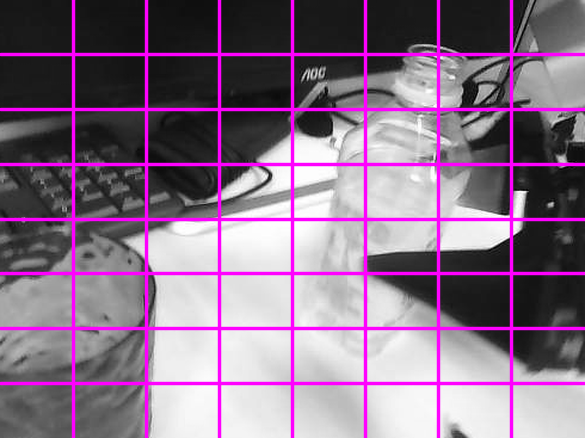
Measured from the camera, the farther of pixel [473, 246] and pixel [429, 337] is pixel [473, 246].
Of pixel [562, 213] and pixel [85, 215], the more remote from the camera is pixel [85, 215].
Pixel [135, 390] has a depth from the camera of 205mm.
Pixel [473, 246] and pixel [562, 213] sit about 208mm from each other.
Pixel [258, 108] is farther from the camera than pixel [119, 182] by 123mm.
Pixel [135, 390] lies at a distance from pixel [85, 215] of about 172mm.
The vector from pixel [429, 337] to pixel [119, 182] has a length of 232mm.
